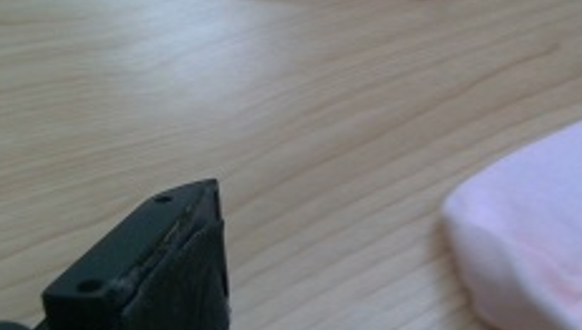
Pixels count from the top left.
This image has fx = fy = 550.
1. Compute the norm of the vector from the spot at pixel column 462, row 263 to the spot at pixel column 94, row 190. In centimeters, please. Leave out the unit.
10.1
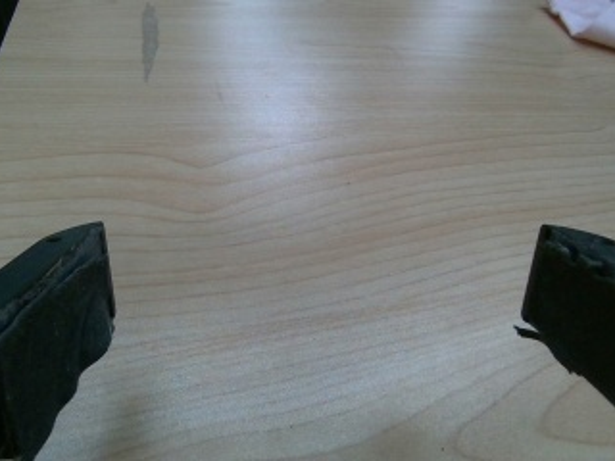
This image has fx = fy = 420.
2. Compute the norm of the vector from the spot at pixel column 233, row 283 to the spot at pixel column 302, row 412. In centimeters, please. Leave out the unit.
4.5
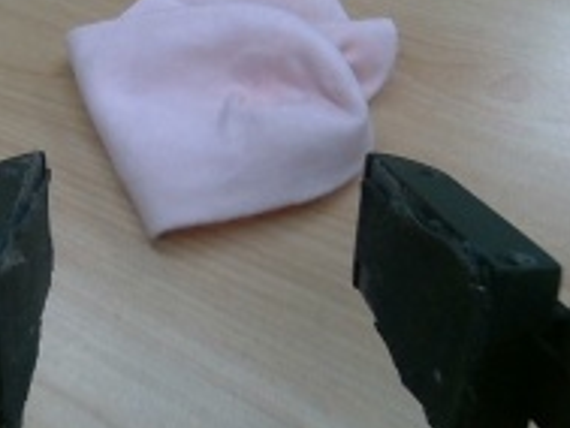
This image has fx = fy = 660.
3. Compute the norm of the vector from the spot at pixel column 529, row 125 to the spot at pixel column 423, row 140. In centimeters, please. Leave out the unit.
3.3
